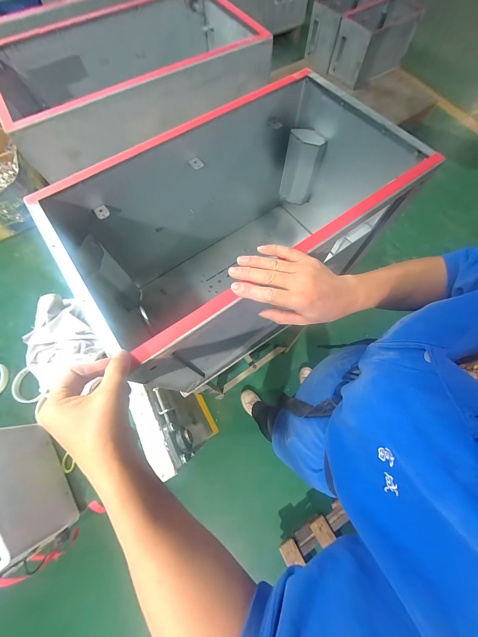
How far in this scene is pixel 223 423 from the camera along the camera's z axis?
1178 mm

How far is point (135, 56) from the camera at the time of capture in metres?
0.59

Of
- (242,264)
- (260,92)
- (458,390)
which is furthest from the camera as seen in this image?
(260,92)

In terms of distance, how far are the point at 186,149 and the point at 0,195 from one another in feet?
1.86

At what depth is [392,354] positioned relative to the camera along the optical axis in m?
0.25

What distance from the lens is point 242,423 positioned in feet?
3.92

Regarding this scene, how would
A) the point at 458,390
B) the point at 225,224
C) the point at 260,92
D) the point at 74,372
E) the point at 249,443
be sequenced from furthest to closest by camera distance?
1. the point at 249,443
2. the point at 225,224
3. the point at 260,92
4. the point at 74,372
5. the point at 458,390

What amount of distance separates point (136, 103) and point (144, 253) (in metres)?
0.28

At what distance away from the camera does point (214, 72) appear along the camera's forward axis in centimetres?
46.3

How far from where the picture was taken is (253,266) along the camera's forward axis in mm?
267

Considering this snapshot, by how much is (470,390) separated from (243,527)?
1236 millimetres

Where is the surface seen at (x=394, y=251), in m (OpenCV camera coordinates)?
(1.002, -0.430, 1.480)

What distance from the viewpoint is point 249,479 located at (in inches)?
44.07

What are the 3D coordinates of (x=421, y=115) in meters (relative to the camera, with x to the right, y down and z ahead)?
(1.373, -1.525, 1.727)

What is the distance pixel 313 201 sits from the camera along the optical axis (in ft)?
1.94

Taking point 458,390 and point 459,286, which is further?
point 459,286

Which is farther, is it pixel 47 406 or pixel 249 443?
pixel 249 443

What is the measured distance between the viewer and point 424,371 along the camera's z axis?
209mm

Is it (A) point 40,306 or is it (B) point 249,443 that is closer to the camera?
(A) point 40,306

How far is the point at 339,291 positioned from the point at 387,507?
7.87 inches

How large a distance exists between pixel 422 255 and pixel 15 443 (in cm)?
203.0

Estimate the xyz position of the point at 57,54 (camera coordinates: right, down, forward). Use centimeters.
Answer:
(-43.0, -62.7, 54.5)

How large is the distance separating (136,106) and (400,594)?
707 mm
